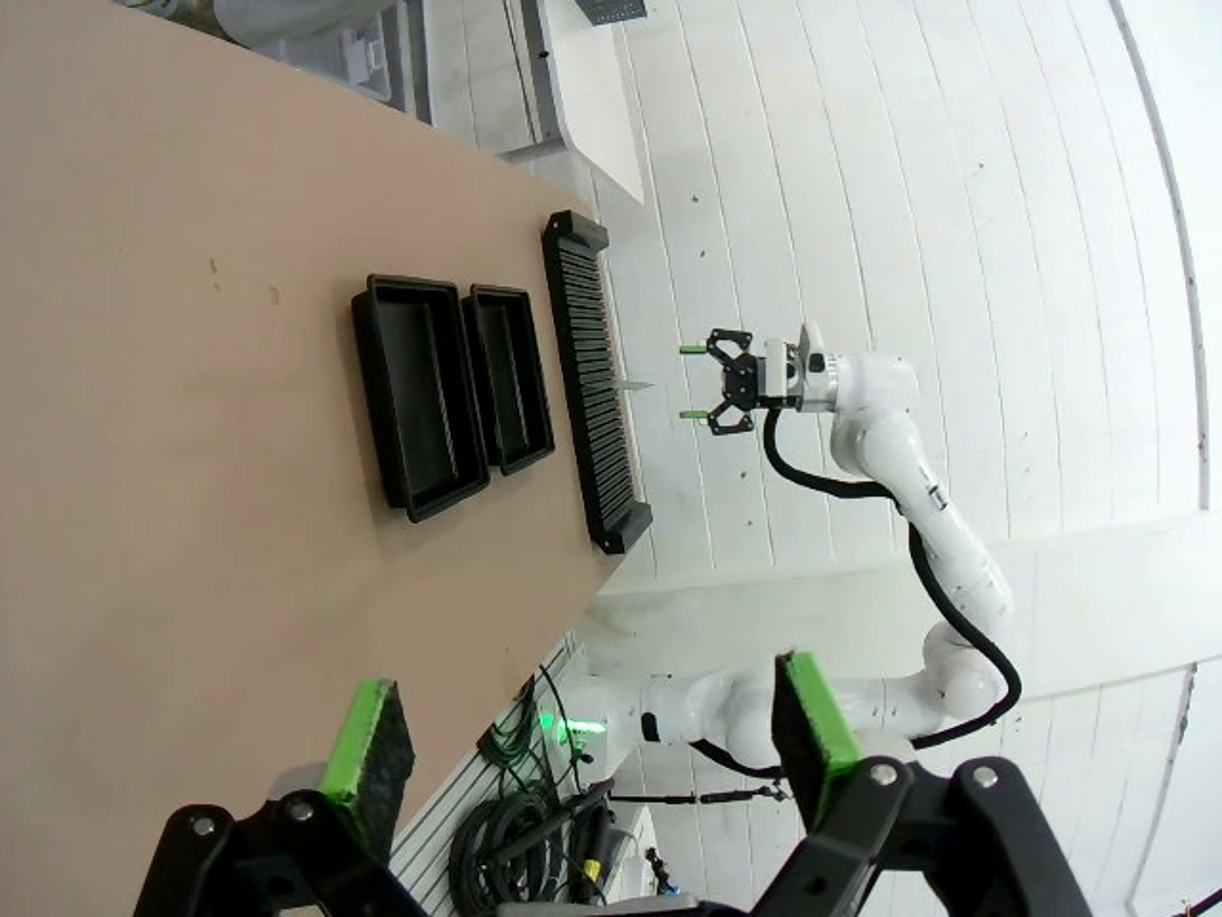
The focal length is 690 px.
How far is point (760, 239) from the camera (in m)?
1.982
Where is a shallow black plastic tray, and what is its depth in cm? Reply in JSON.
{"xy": [409, 319], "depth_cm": 57.3}
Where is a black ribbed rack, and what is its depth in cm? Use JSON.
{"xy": [617, 516], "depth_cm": 101.1}
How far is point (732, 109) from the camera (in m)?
1.931
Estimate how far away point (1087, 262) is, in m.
1.714
